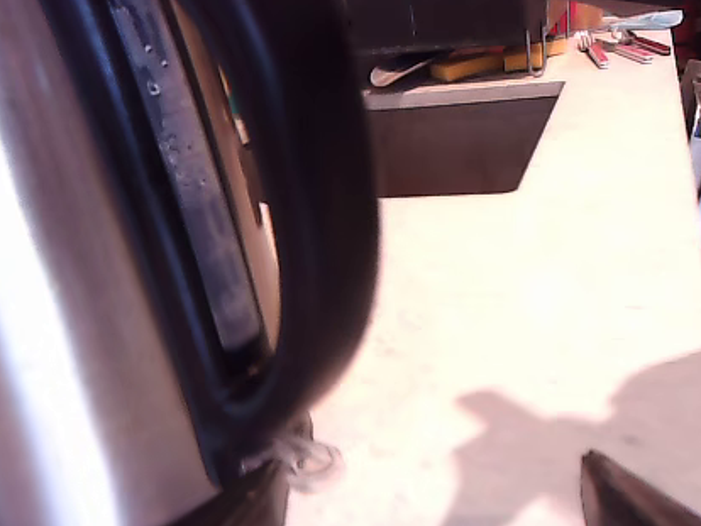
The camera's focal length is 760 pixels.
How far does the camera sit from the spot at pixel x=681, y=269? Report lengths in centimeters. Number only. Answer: 43.9
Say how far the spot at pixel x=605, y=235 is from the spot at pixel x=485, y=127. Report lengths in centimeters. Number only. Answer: 38.8
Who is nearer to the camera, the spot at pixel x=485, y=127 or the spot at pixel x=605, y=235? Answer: spot at pixel x=605, y=235
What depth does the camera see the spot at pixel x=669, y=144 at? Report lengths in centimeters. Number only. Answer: 68.2
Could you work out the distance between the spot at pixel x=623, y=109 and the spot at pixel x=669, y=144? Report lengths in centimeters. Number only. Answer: 16.9
